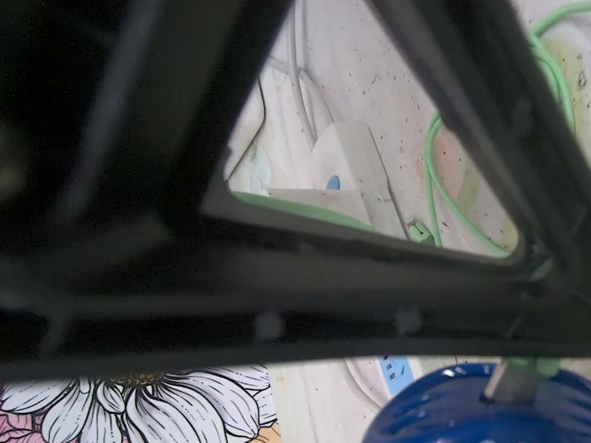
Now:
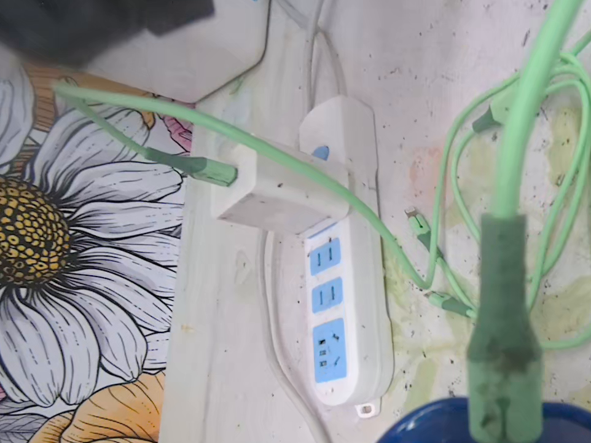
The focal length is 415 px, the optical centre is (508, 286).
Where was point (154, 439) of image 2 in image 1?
out of view
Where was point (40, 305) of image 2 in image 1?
[165, 395]
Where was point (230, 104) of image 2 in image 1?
[253, 170]
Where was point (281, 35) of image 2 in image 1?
[273, 88]
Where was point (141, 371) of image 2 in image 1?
[259, 426]
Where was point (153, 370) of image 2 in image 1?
[268, 423]
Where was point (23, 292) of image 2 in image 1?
[149, 388]
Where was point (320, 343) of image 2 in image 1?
[385, 359]
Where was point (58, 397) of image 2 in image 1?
out of view
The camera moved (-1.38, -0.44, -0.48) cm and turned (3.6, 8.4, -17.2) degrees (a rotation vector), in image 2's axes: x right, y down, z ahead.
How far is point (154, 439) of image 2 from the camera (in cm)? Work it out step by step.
In image 1: out of view, so can't triangulate
Depth ≈ 52.2 cm
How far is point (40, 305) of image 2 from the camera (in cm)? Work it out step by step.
In image 1: (165, 395)
Lens distortion: small, but non-square pixels can throw off triangulation
Depth ≈ 43.7 cm
